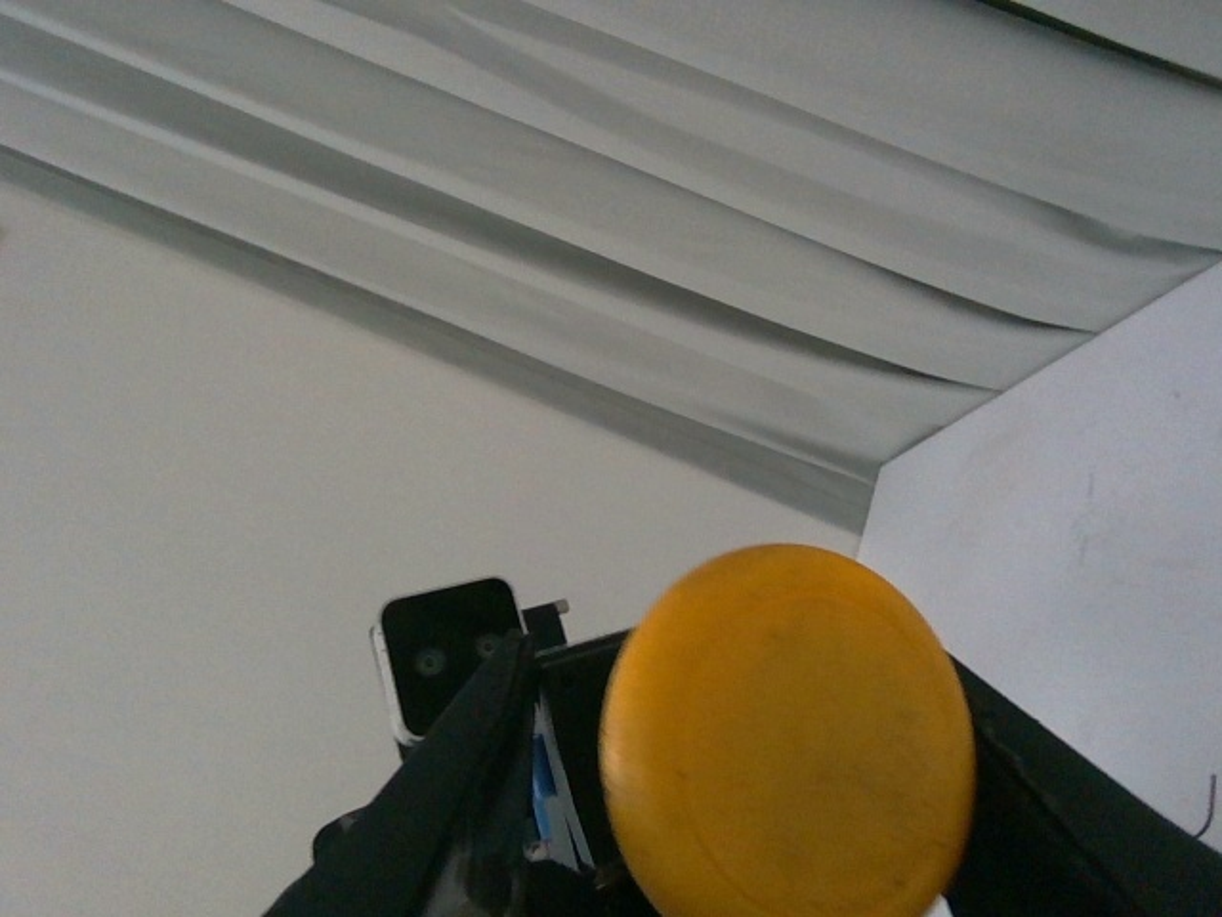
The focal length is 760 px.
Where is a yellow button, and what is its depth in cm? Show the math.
Pixel: (787, 753)
Edges: (604, 730), (970, 730)
Size in pixels = 970 - 604 = 366 px
True size ≈ 3.6 cm
Distance = focal length · true size / size in pixels = 760 · 3.6 / 366 = 7.5 cm
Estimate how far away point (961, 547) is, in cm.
67.7
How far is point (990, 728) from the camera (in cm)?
7.5
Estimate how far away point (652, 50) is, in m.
0.446
